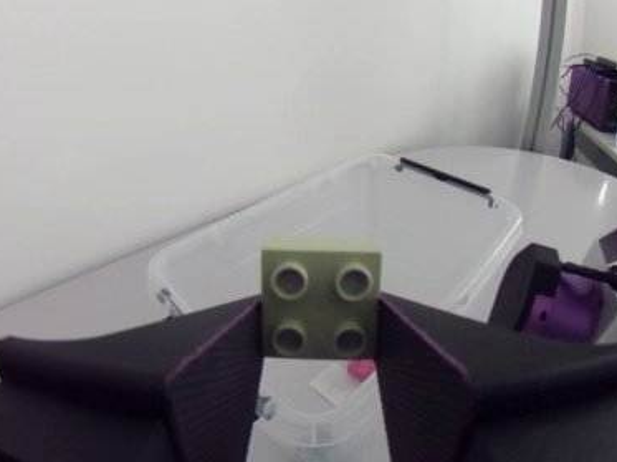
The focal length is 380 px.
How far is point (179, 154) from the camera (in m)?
0.549
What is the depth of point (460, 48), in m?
0.896
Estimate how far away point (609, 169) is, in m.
1.058
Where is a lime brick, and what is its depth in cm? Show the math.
Position in the image: (321, 300)
Edges: (317, 358), (322, 240)
Span in the image = √((322 − 317)² + (358 − 240)²) = 118 px
Real span ≈ 3.3 cm
Distance from the camera = focal length × real span ÷ span in the image = 380 × 3.3 ÷ 118 = 10.6 cm
